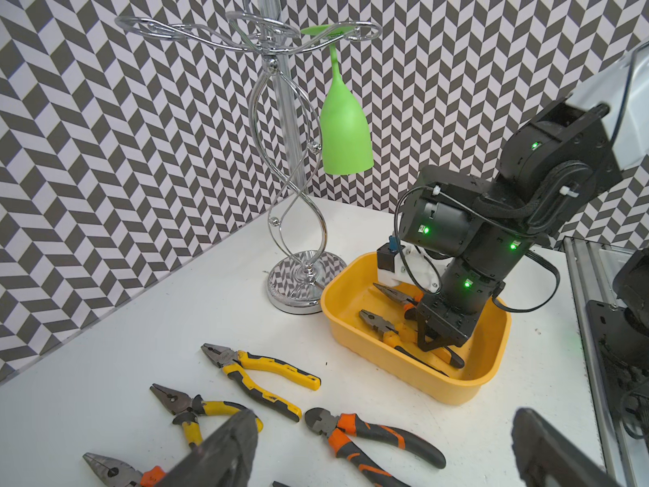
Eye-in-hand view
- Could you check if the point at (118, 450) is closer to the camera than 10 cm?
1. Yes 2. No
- 2
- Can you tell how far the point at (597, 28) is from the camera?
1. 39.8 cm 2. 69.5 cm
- 1
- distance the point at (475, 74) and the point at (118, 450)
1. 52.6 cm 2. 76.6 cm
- 2
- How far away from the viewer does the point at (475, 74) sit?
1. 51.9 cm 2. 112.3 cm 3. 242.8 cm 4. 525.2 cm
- 1
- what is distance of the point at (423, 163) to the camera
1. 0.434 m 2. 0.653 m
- 2
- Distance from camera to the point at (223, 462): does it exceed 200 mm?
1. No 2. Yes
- 1
